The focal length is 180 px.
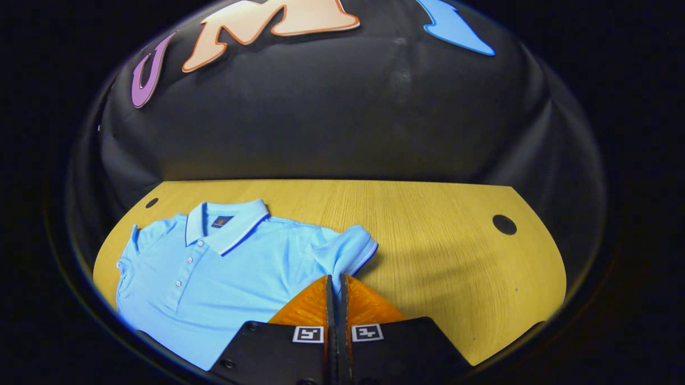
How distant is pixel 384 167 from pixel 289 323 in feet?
1.082

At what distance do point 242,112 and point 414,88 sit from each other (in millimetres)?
314

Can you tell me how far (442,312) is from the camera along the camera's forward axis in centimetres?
12.8

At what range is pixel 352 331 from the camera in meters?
0.058

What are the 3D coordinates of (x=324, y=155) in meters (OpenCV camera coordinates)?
(-0.034, -0.080, 0.336)

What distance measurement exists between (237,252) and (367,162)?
0.936 feet

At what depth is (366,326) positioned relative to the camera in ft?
0.201

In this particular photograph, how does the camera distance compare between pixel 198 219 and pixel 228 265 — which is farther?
pixel 198 219

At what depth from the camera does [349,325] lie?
67mm

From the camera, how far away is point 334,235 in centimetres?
23.6

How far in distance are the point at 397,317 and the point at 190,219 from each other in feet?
1.205

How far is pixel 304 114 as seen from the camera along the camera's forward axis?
0.280 meters

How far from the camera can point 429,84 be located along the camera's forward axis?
225 millimetres

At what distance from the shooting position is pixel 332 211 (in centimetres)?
28.7

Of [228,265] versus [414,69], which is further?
[414,69]

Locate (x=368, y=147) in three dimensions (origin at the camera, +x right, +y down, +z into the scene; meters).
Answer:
(0.048, -0.095, 0.318)

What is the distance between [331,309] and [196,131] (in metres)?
0.455

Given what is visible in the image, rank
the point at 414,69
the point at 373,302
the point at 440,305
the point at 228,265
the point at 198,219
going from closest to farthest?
the point at 373,302
the point at 440,305
the point at 228,265
the point at 414,69
the point at 198,219

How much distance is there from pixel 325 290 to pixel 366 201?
216 millimetres

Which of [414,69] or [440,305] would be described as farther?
[414,69]

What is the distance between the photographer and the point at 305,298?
3.76 inches

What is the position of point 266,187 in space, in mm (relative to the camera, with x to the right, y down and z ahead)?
(-161, -13, 359)

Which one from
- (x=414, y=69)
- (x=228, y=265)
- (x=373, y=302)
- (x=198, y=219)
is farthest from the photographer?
(x=198, y=219)
